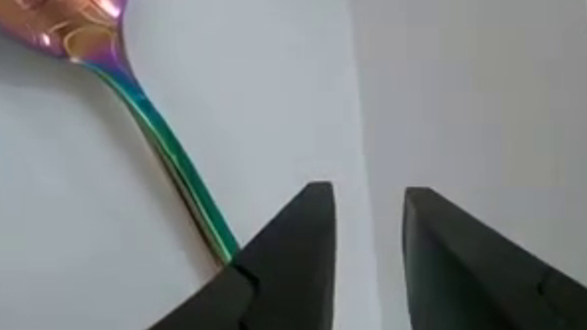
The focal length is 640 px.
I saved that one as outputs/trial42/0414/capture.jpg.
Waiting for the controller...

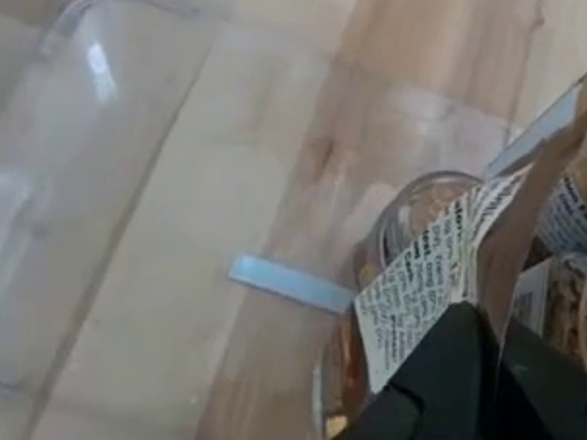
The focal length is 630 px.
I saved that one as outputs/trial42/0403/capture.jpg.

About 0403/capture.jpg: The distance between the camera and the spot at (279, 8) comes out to 10 inches.
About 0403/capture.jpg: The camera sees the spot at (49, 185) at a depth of 9 inches.
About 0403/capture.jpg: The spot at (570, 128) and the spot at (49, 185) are 7 inches apart.
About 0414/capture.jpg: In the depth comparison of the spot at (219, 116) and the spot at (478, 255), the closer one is the spot at (478, 255).
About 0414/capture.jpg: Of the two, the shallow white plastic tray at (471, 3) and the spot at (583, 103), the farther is the shallow white plastic tray at (471, 3).
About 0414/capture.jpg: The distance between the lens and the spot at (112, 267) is 6 inches.
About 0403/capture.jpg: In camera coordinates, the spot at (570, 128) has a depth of 5 inches.
